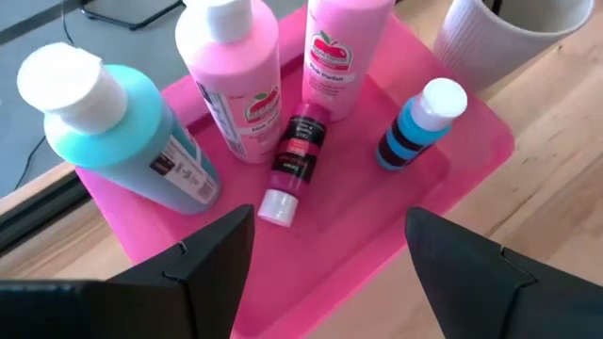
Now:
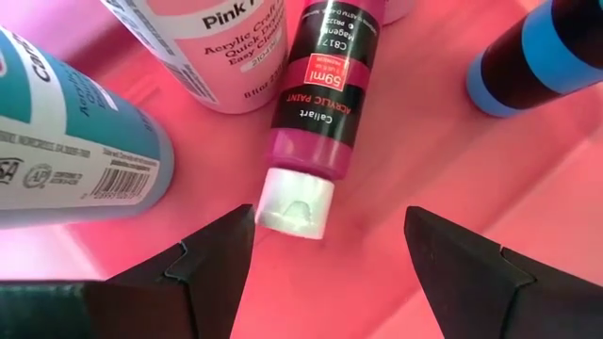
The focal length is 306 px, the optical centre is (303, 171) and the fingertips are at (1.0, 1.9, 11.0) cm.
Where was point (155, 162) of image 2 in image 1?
[216, 184]
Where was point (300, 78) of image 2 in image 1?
[285, 149]
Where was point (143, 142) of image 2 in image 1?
[213, 174]
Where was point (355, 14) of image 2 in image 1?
[313, 122]
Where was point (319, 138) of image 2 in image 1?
[292, 176]
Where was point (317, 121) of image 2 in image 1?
[291, 168]
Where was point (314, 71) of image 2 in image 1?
[292, 146]
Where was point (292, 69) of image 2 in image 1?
[282, 144]
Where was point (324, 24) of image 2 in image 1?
[298, 125]
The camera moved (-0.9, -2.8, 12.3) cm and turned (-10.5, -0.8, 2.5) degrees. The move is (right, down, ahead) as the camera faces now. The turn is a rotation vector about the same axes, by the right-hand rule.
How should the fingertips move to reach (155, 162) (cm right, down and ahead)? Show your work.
Same point in image 1: (216, 184)
Lens distortion: small
With the camera's turn undone = (216, 184) rotated by (10.5, 0.8, -2.5) degrees = (219, 131)
Parallax in x = 219 - 155 = 64 px
Pixels from centre = 219 - 303 = -84 px
Depth = (focal length * move right - pixels from centre * move ahead) / parallax = (306 * (-0.9) - (-84) * 12.3) / 64 = (-275.4 - (-1033.2)) / 64 = 757.8 / 64 = 11.8 cm
Right of the camera = (x - centre x) * depth / focal length = (155 - 303) * 11.8 / 306 = -5.7 cm
Down from the camera = (y - centre y) * depth / focal length = (162 - 171) * 11.8 / 306 = -0.3 cm
From the fingertips = (right, down, depth) - fingertips = (-5.7, -0.3, 11.8) - (1.0, 1.9, 11.0) = (-6.7, -2.2, 0.8) cm
Would closing now pinch that exact spot? no
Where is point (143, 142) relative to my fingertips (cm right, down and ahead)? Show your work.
Same point in image 1: (213, 174)
Lens distortion: small
With the camera's turn undone = (213, 174) rotated by (10.5, 0.8, -2.5) degrees = (215, 121)
Parallax in x = 215 - 143 = 72 px
Pixels from centre = 215 - 303 = -88 px
Depth = (focal length * move right - pixels from centre * move ahead) / parallax = (306 * (-0.9) - (-88) * 12.3) / 72 = (-275.4 - (-1082.4)) / 72 = 807 / 72 = 11.2 cm
Right of the camera = (x - centre x) * depth / focal length = (143 - 303) * 11.2 / 306 = -5.9 cm
Down from the camera = (y - centre y) * depth / focal length = (142 - 171) * 11.2 / 306 = -1.1 cm
From the fingertips = (right, down, depth) - fingertips = (-5.9, -1.1, 11.2) - (1.0, 1.9, 11.0) = (-6.9, -3.0, 0.2) cm
Would closing now pinch that exact spot? no
